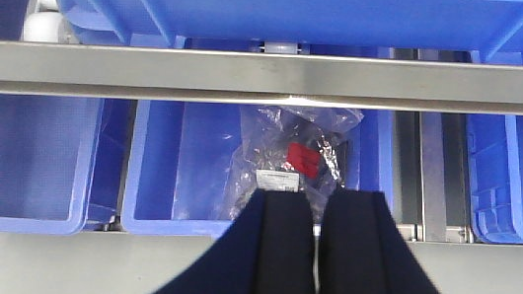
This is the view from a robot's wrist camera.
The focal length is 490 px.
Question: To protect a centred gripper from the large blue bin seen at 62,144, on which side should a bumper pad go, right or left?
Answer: left

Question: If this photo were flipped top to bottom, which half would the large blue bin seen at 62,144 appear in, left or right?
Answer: left

